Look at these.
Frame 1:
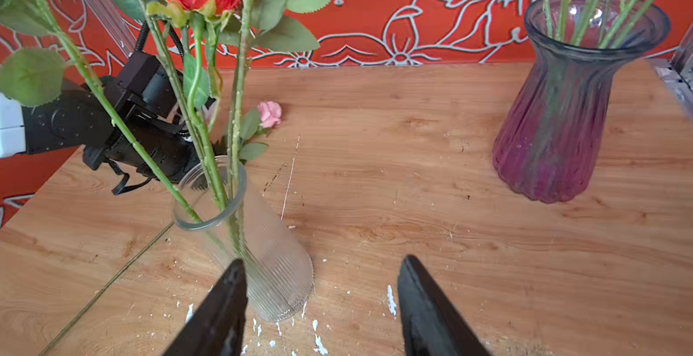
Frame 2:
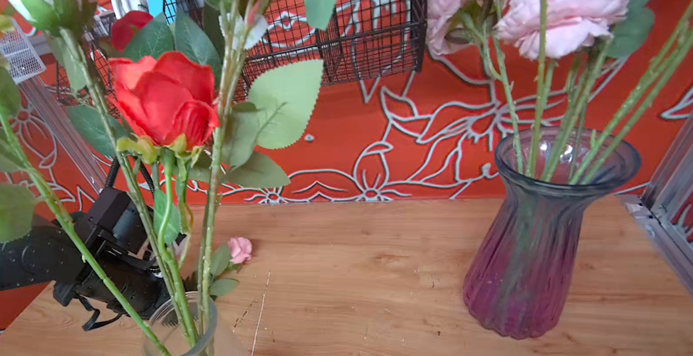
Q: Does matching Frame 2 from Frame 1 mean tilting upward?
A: yes
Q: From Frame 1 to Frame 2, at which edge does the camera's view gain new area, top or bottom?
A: top
